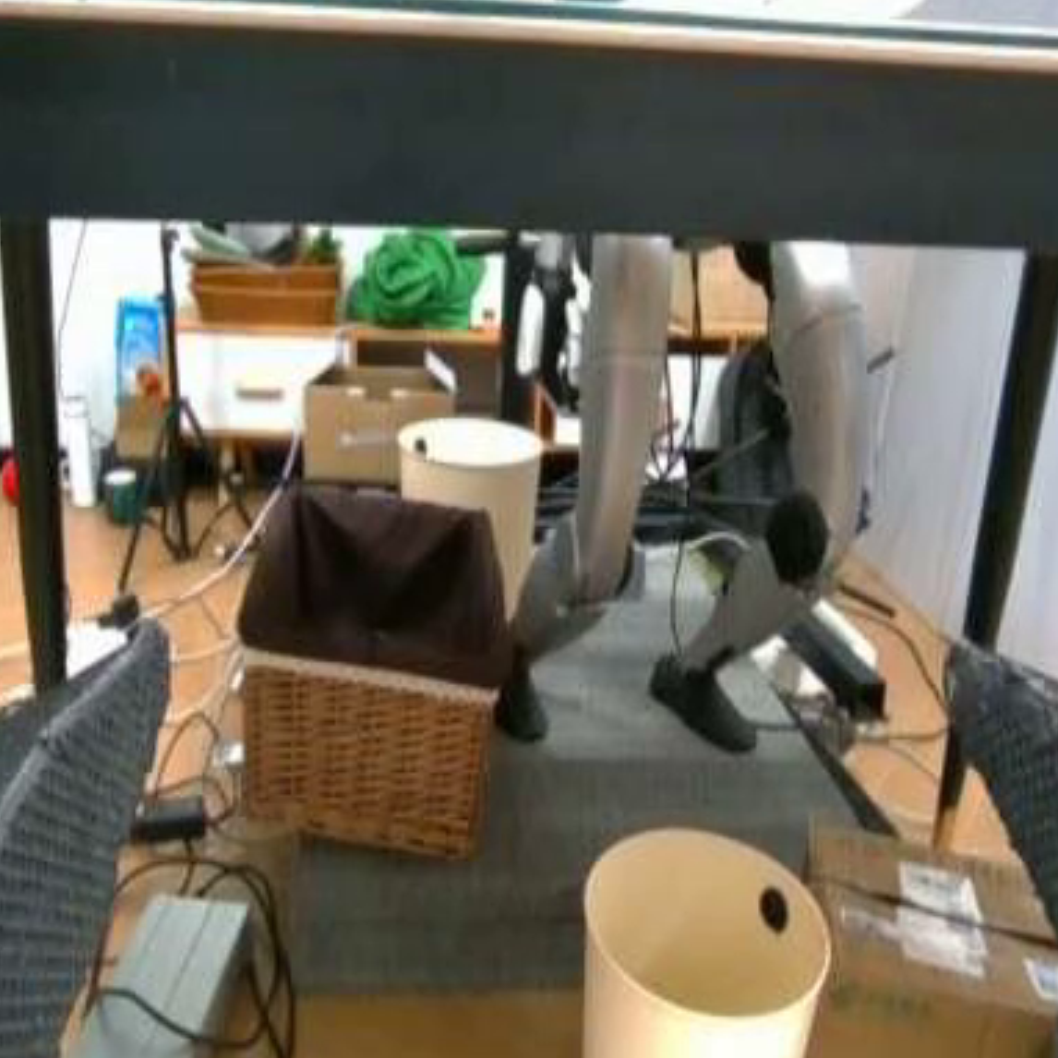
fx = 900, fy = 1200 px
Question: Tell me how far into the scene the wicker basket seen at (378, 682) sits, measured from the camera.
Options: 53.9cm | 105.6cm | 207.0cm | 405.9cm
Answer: 105.6cm

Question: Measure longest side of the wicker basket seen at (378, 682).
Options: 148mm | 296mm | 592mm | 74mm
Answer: 296mm

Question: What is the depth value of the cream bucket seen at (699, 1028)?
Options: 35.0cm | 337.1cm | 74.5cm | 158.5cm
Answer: 74.5cm

